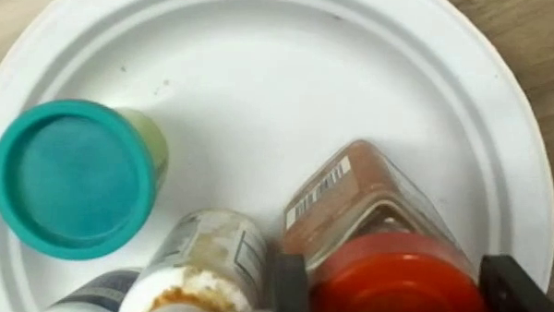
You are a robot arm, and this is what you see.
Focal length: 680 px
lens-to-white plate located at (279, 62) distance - 25 cm
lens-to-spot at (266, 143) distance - 26 cm
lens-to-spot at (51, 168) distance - 21 cm
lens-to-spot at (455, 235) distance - 25 cm
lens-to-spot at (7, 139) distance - 21 cm
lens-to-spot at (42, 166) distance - 21 cm
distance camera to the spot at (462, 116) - 24 cm
